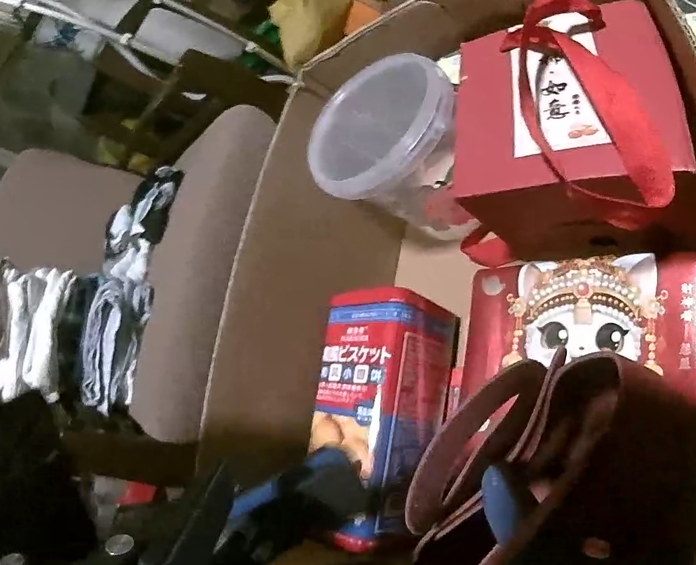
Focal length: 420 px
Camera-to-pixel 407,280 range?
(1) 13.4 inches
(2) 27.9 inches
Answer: 1
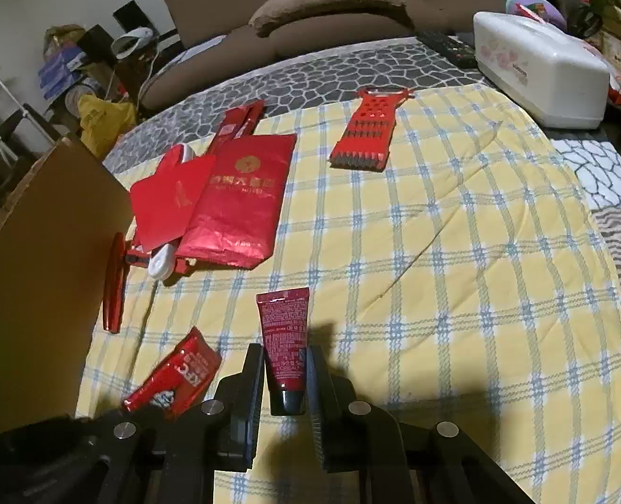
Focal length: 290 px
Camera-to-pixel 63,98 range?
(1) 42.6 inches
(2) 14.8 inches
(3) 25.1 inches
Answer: 1
